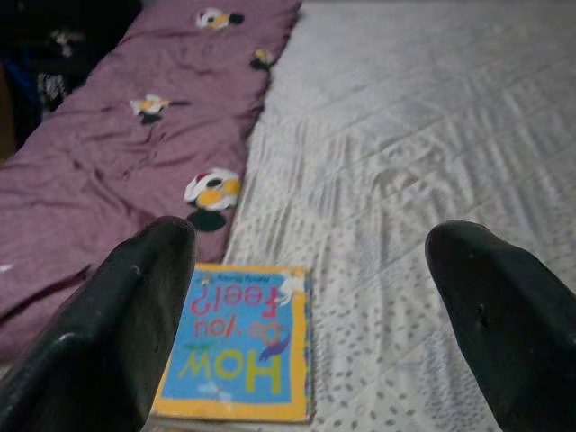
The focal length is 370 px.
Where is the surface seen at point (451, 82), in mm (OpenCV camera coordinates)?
(353, -295, 797)

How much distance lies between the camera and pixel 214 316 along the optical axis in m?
0.430

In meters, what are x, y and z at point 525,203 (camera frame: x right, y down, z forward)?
(0.346, -0.019, 0.536)

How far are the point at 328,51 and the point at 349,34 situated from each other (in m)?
0.124

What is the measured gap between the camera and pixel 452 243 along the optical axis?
0.089m

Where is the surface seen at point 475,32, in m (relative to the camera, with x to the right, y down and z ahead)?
(0.499, -0.495, 0.978)

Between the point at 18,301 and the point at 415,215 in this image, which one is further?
the point at 415,215

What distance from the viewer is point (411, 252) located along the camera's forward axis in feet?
1.594

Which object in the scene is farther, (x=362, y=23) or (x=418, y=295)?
(x=362, y=23)

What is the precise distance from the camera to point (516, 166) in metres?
0.597

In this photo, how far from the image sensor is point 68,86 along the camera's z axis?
1119mm

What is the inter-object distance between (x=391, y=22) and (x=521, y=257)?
3.821ft

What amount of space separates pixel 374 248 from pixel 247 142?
0.329 m

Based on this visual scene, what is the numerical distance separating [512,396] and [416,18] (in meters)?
1.219

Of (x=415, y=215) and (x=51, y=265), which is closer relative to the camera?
(x=51, y=265)

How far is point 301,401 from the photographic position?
0.365 meters

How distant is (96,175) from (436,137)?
23.33 inches

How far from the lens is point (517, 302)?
0.207ft

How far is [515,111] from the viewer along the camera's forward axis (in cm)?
71.0

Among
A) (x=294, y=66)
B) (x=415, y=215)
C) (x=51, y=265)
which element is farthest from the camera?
(x=294, y=66)

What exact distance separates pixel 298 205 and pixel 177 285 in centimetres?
47.7

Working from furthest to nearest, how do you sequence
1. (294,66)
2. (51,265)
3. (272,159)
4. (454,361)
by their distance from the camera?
1. (294,66)
2. (272,159)
3. (51,265)
4. (454,361)

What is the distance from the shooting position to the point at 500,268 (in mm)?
69
